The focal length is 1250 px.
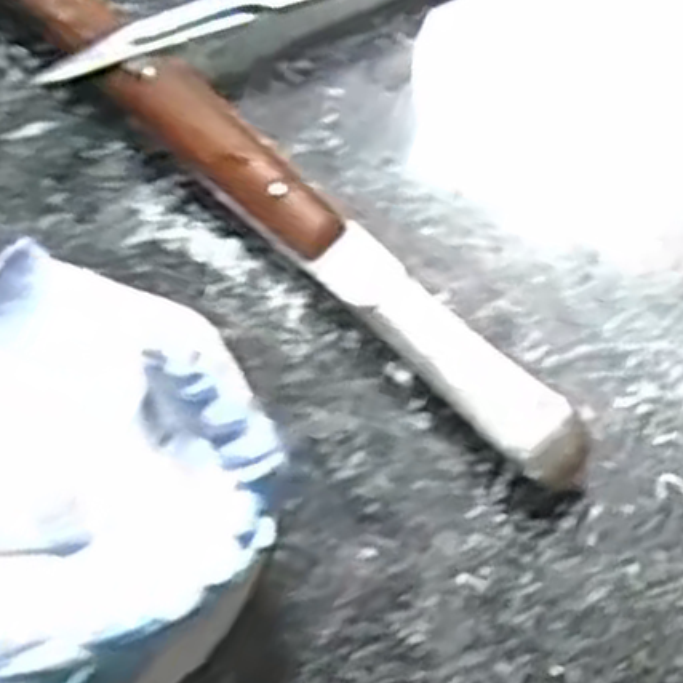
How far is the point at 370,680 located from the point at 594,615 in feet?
0.103

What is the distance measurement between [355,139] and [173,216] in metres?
0.031

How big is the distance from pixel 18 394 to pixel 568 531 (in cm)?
8.1

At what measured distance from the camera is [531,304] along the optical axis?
187 mm

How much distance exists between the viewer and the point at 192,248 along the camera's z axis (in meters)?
0.198

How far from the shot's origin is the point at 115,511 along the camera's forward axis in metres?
0.177

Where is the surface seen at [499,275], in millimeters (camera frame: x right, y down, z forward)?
(24, -10, 190)

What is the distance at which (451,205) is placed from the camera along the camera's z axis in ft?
0.638

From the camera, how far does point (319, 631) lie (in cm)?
17.8

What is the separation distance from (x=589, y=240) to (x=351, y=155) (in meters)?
0.040

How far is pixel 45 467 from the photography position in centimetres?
18.1

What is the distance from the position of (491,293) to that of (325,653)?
0.056 metres

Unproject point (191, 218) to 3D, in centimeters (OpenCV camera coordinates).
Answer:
(-2.3, -1.9, 19.9)

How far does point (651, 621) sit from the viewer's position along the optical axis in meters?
0.172

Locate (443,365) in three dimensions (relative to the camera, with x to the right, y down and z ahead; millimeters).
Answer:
(15, 3, 182)

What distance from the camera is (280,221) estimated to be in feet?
0.626

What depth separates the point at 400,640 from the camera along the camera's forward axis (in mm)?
176
